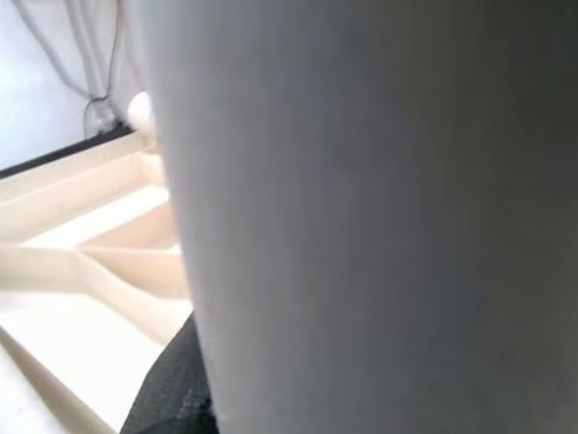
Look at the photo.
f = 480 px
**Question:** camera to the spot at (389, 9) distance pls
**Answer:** 0.041 meters.

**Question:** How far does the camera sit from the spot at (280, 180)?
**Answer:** 0.049 meters.

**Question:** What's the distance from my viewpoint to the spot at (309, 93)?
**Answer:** 0.045 meters.

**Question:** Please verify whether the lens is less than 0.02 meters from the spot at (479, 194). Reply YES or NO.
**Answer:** NO.

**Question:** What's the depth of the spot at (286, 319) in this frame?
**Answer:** 0.055 meters.

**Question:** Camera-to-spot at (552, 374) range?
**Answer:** 0.052 meters.

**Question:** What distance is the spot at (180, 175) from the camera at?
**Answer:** 0.058 meters.

